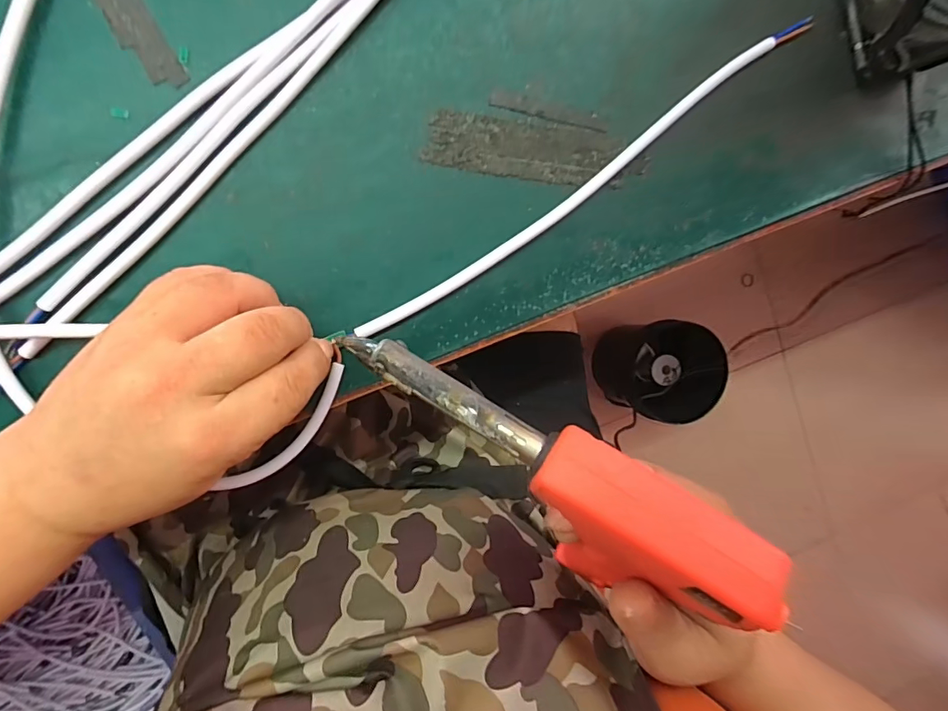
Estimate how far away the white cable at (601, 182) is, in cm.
24.9
